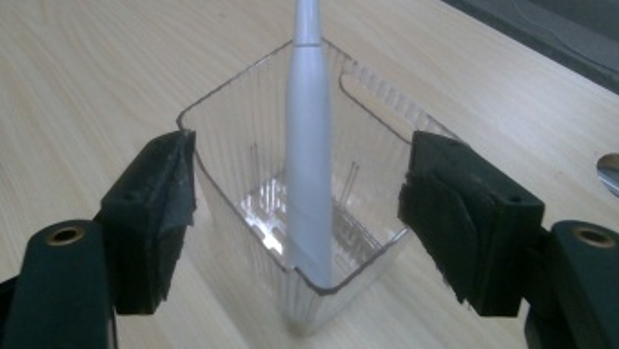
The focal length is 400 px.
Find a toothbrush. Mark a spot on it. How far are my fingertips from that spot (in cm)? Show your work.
Where the fingertips would meet: pixel (295, 153), depth ≈ 11.2 cm
Toothbrush: pixel (309, 135), depth ≈ 19.7 cm
Ahead = object depth − fingertip depth = 19.7 − 11.2 = 8.5 cm
Right of the fingertips ≈ 1.4 cm
Down from the fingertips ≈ -0.4 cm
Distance = √(ahead² + right² + down²) = √(8.5² + 1.4² + (-0.4)²) = 8.6 cm
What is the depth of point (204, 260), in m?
0.255
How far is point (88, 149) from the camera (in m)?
0.311
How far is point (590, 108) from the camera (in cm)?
33.7
